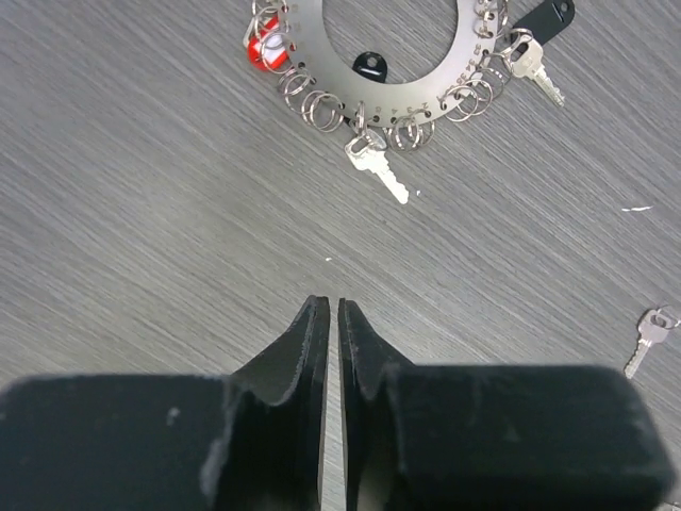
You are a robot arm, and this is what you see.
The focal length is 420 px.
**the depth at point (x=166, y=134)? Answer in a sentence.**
The camera is 249 millimetres from point (x=166, y=134).

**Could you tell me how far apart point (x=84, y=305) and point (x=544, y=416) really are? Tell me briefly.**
About 279 millimetres, straight-line.

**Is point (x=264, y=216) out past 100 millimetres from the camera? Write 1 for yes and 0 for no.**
1

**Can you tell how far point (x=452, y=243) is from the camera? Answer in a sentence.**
It's about 276 millimetres away.

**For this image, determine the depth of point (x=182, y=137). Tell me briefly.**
About 250 millimetres from the camera.

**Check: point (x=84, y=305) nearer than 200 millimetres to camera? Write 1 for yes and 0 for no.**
0

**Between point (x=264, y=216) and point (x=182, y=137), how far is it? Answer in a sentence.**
They're about 67 millimetres apart.

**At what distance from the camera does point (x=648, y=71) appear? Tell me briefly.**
About 282 millimetres from the camera.

